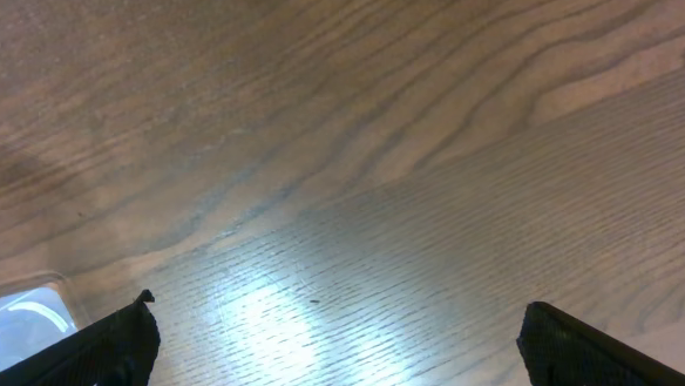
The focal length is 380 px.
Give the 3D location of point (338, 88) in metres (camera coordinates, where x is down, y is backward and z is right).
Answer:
(-0.063, -0.230, -0.003)

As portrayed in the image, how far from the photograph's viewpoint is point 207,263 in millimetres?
249

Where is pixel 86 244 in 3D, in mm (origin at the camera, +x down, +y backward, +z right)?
(33, -241, -166)

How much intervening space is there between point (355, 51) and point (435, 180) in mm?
94

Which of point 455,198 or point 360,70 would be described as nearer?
point 360,70

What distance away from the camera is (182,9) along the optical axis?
0.214 metres

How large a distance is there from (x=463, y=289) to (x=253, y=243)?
0.484 feet

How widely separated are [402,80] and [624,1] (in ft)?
0.459

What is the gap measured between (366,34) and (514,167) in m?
0.126

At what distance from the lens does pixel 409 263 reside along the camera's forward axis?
25.9 centimetres

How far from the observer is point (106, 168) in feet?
0.758

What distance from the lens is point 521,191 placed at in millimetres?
252

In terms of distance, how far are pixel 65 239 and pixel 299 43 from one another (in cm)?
19.4

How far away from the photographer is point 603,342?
0.072m

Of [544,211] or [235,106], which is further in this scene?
[544,211]

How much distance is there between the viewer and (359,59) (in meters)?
0.226

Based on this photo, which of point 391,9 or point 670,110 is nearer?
point 391,9

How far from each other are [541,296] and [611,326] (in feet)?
0.207

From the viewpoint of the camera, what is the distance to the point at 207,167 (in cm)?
23.5

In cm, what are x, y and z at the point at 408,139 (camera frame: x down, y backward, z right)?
(-3.4, -23.9, 4.1)

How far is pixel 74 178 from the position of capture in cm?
23.1
